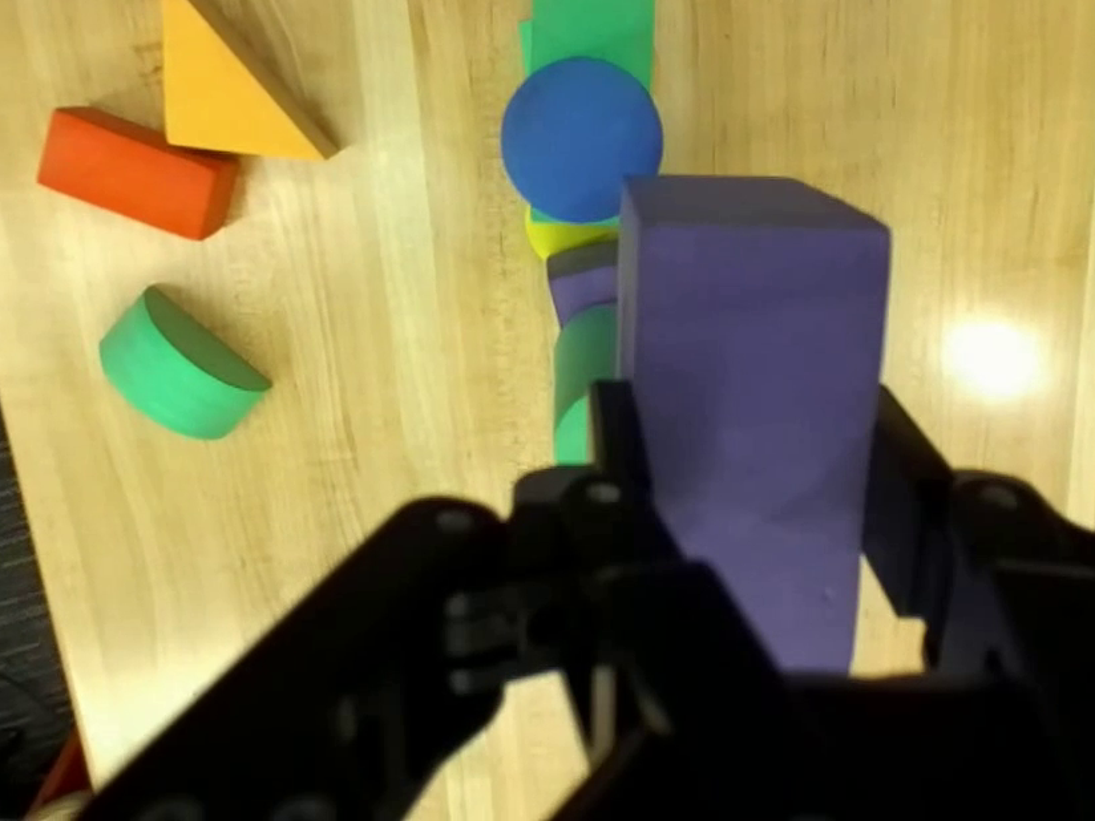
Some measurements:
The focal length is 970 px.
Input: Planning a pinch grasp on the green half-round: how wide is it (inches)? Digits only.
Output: 2.1
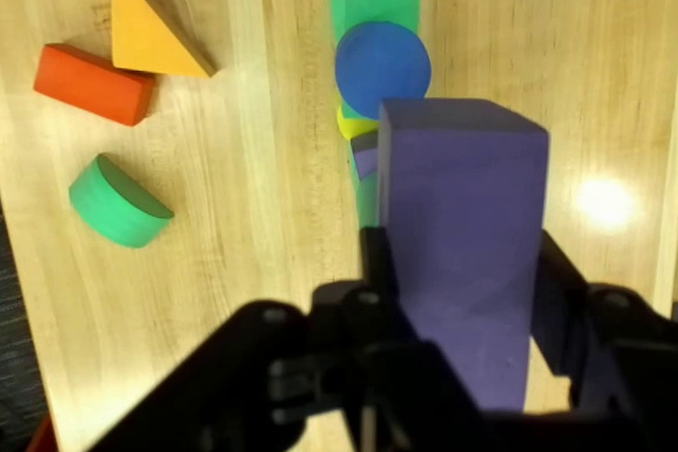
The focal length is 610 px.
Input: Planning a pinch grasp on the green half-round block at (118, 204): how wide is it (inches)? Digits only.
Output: 2.0
